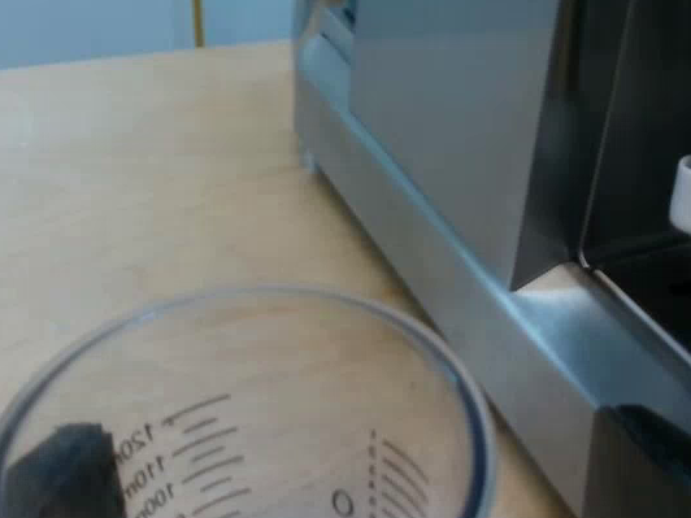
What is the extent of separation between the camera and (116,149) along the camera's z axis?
36.3cm

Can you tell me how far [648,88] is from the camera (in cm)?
18.3

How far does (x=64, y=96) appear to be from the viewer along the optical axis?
0.405 m

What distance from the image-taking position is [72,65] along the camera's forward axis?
0.437 meters

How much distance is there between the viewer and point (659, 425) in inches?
4.14

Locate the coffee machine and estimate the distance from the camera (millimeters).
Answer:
(450, 122), 222 millimeters

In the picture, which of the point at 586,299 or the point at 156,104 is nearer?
the point at 586,299

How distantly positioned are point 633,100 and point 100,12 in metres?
0.822

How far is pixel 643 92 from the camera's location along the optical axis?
184 mm

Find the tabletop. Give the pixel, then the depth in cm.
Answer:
(99, 174), 34.4 cm

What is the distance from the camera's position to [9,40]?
2.864 ft

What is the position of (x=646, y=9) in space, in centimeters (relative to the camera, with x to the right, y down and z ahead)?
(6.4, -5.3, 17.2)

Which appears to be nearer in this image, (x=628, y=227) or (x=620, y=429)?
(x=620, y=429)

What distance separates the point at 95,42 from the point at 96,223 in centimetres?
66.6

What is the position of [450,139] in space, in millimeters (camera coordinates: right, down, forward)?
(29, -33, 223)

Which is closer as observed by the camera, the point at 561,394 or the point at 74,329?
the point at 561,394

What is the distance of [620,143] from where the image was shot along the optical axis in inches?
7.50

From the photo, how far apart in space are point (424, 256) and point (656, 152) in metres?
0.076

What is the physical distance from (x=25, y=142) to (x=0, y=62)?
1.939 ft
